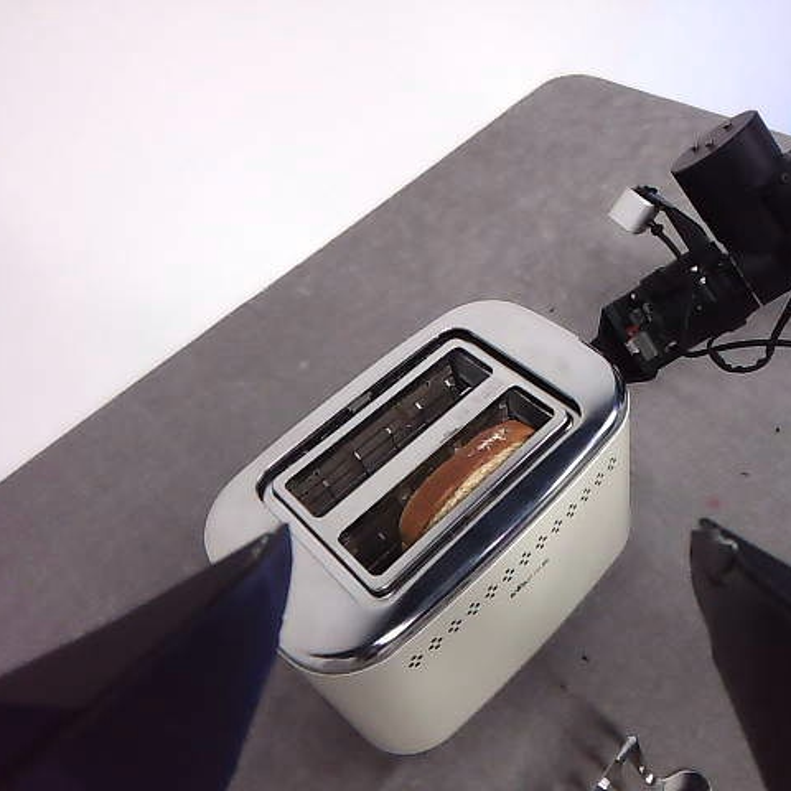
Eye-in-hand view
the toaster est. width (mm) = 246
